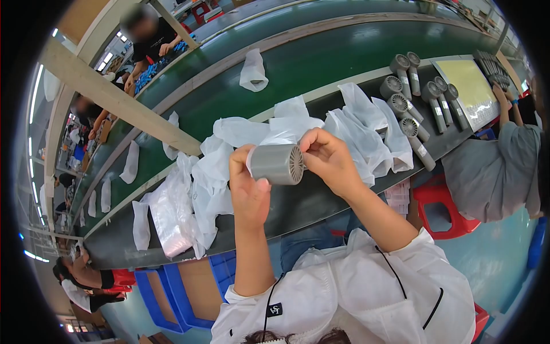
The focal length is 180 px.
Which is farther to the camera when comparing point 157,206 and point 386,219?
point 157,206

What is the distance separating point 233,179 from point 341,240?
0.366 m

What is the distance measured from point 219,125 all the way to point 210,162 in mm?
112

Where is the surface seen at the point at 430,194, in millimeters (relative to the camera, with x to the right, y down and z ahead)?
(877, 142, 775)

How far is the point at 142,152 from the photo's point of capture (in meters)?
0.620

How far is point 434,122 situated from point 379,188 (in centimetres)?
30.1

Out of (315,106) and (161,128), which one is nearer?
(161,128)

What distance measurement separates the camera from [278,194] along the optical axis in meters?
0.481

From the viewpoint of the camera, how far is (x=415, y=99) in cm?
40.0

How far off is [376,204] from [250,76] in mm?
486

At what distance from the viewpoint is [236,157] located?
25.3 centimetres

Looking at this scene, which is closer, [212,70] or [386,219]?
[386,219]

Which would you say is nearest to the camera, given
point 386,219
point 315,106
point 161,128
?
point 386,219

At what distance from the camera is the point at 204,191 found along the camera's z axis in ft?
1.528

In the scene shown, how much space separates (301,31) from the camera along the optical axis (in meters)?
0.561

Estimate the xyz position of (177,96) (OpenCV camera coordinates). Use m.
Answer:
(-0.471, -0.332, 0.635)

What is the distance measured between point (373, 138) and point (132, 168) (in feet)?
2.912

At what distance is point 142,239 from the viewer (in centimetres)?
45.9

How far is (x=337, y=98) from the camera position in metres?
0.447

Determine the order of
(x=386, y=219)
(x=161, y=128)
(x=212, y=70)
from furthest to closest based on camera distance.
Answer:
(x=212, y=70), (x=161, y=128), (x=386, y=219)

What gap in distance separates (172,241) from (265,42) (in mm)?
802

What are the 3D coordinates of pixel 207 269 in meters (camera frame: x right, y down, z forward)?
(-0.508, 0.660, 0.969)

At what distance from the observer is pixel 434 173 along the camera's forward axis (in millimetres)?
776
